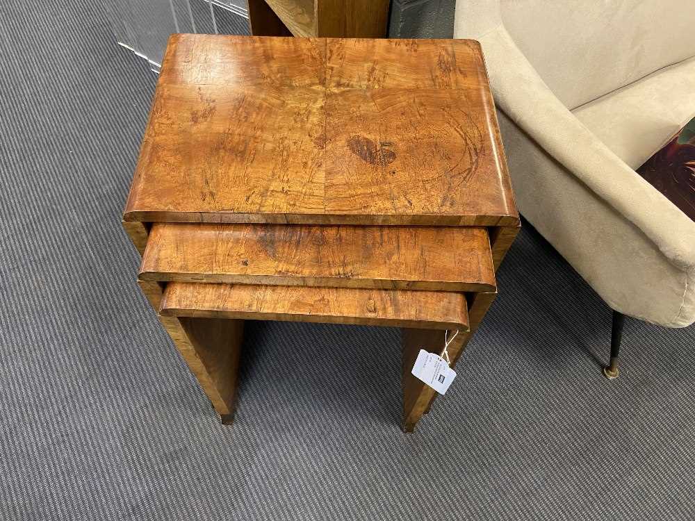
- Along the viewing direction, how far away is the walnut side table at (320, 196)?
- 100.9 cm
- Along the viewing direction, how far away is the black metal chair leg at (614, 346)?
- 141.7 cm
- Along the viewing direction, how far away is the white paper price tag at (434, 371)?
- 110.3 cm
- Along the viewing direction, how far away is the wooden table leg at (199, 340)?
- 116.8 cm
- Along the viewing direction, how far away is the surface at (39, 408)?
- 138.5 cm
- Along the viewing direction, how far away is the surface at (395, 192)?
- 101.4 cm
